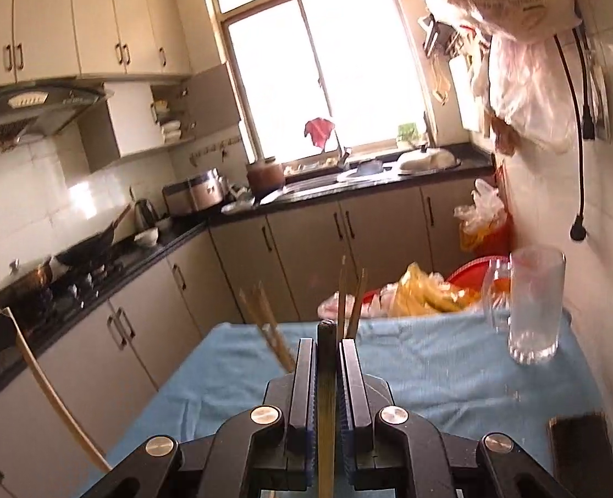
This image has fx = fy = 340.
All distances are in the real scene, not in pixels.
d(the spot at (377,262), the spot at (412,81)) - 1.109 m
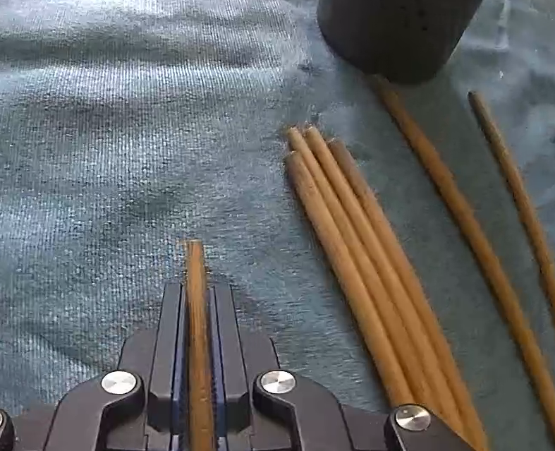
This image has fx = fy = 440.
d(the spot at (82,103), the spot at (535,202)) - 0.223 m
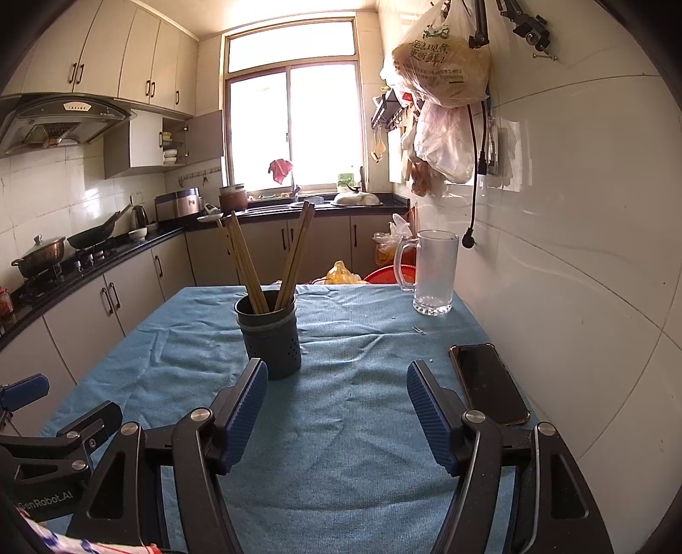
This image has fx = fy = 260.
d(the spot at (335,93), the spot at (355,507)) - 2.325 m
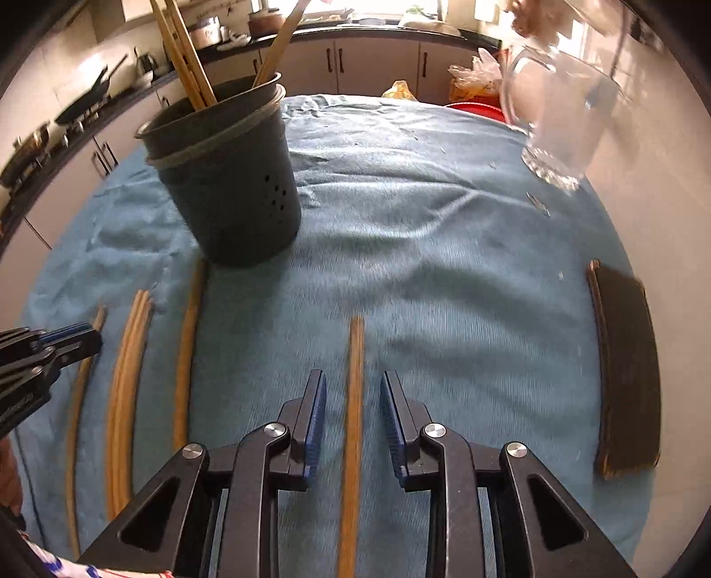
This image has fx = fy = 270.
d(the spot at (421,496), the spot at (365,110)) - 0.381 m
